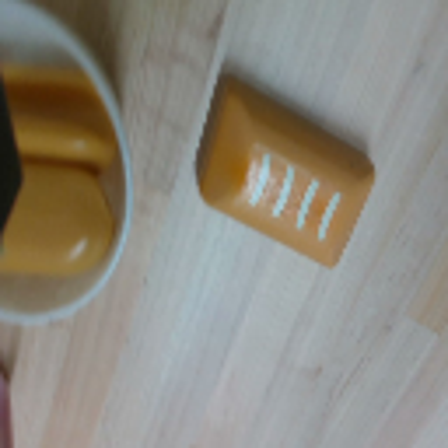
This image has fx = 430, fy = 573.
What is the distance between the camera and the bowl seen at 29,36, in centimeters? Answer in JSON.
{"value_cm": 21.5}
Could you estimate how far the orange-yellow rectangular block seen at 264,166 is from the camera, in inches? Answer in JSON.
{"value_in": 8.9}
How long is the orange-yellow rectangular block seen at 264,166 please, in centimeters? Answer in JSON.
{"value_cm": 8.5}
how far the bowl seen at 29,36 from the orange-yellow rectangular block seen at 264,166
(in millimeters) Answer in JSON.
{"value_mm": 126}
